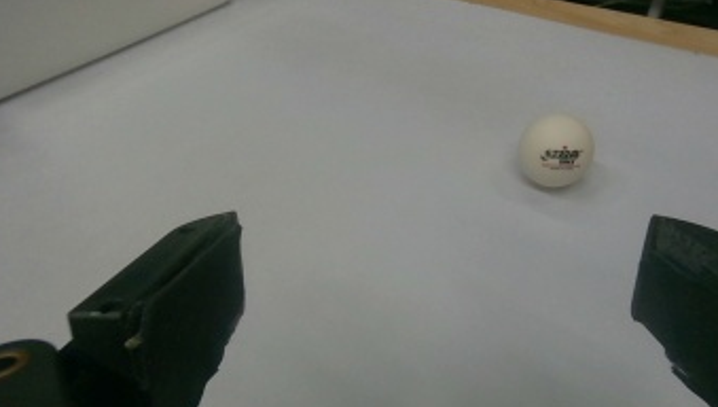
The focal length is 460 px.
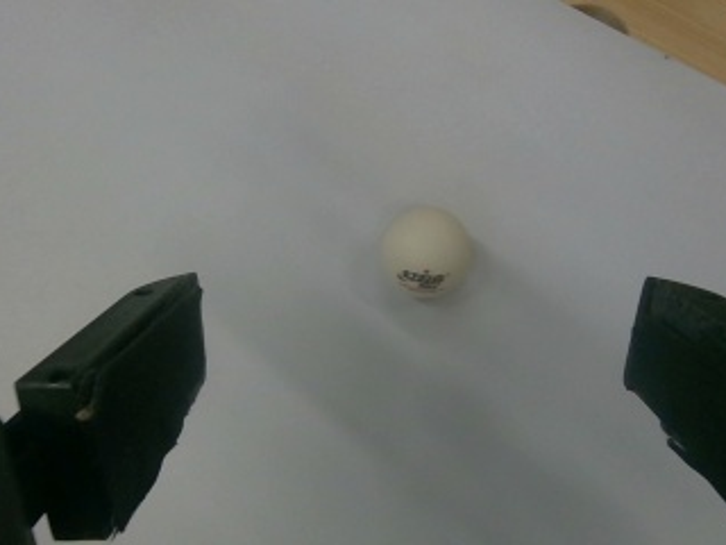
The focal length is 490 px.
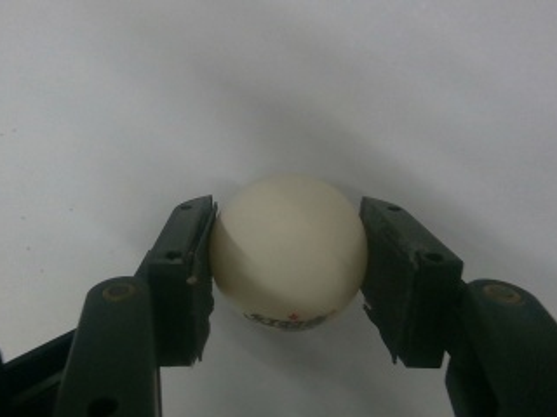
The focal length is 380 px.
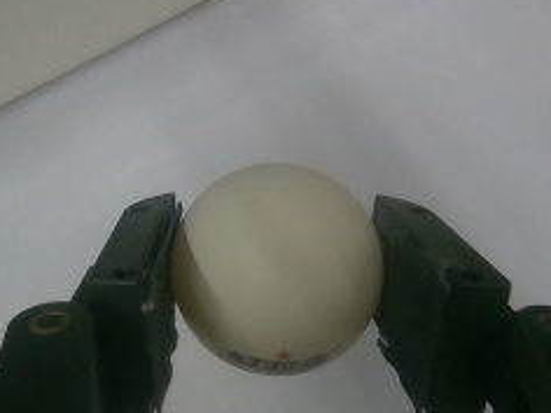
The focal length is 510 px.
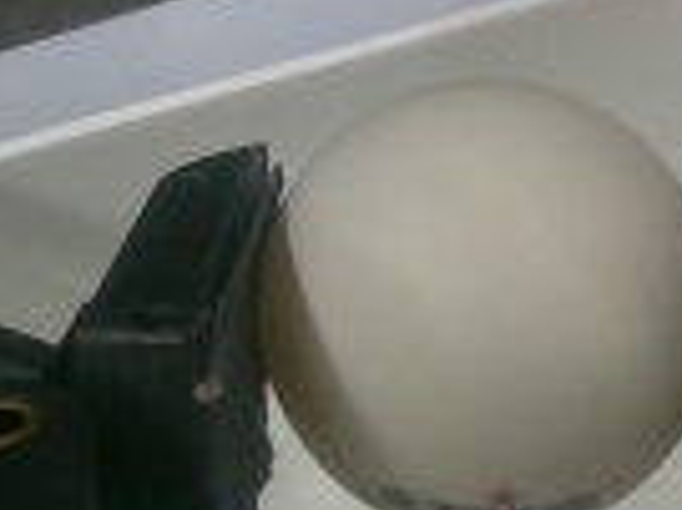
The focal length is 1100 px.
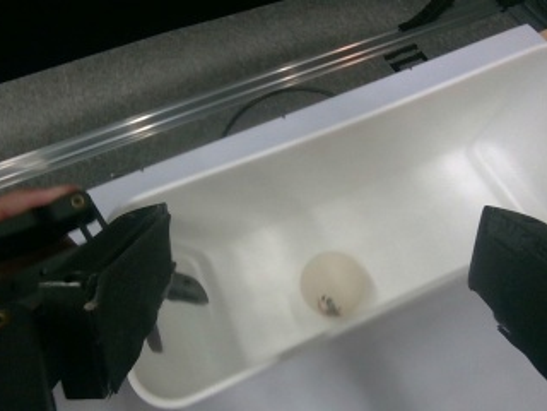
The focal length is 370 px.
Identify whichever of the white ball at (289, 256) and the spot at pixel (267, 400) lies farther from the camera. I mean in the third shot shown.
the spot at pixel (267, 400)

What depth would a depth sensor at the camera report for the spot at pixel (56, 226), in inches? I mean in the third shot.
~4.8 inches

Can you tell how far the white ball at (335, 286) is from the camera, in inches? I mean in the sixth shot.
~10.0 inches

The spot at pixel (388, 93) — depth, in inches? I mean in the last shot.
~12.7 inches

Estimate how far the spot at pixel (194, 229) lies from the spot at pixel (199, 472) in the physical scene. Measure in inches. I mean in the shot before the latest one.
~0.8 inches

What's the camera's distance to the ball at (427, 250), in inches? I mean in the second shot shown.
~7.9 inches

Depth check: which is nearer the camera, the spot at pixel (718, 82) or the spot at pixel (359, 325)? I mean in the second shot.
the spot at pixel (359, 325)

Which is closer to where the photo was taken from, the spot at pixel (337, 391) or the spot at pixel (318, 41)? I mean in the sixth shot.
the spot at pixel (337, 391)

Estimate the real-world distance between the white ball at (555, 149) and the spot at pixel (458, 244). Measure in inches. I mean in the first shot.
~2.8 inches

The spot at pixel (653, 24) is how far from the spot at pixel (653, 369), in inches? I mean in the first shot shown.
~15.1 inches

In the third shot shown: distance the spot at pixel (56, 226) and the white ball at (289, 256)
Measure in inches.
~3.5 inches

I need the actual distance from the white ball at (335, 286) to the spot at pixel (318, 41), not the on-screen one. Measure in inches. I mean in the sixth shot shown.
~48.7 inches

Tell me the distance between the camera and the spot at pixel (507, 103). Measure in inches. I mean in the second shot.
~10.8 inches

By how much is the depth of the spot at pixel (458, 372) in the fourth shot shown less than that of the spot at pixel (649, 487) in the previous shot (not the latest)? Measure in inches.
6.8 inches

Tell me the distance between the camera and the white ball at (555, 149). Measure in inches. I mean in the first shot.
~9.1 inches

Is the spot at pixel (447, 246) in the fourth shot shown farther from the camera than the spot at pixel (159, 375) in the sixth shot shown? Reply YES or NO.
NO

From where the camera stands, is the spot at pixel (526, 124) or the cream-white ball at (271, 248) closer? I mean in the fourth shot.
the cream-white ball at (271, 248)

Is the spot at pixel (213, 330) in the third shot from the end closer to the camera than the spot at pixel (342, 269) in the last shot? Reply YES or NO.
YES

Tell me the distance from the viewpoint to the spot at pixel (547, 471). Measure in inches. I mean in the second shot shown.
~8.1 inches

